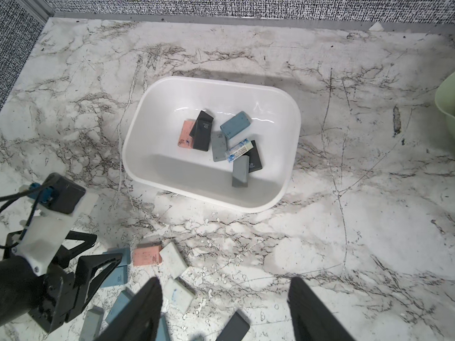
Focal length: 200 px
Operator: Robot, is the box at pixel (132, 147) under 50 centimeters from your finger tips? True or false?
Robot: True.
